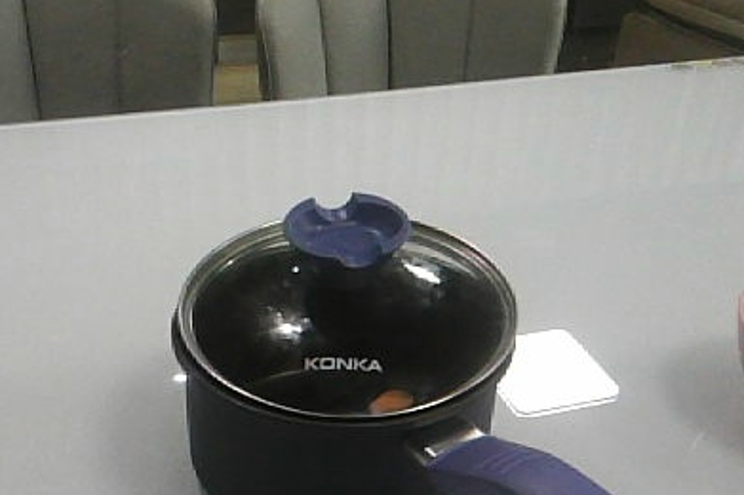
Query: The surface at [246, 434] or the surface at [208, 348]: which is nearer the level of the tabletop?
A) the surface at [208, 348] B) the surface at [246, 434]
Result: B) the surface at [246, 434]
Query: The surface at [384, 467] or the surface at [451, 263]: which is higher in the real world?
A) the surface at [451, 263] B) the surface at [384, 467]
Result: A) the surface at [451, 263]
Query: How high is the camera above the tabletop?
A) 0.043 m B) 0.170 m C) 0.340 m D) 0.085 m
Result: C) 0.340 m
